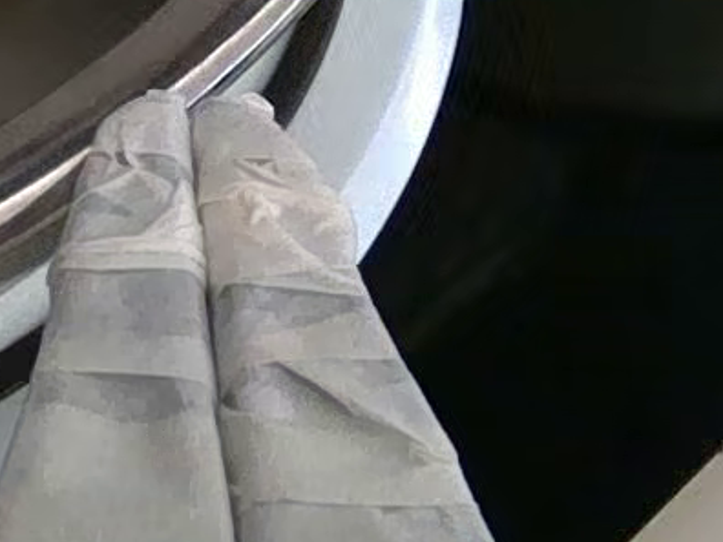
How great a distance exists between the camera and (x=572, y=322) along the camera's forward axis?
0.345m

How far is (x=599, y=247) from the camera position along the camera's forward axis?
1.184 ft

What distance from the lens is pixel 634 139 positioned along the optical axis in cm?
38.6

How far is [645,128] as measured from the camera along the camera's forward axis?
38.9 cm

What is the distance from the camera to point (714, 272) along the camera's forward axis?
1.188ft

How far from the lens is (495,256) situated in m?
0.353

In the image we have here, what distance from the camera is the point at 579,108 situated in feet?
1.280

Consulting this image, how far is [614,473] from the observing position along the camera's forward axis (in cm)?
32.1

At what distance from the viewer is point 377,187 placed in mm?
200
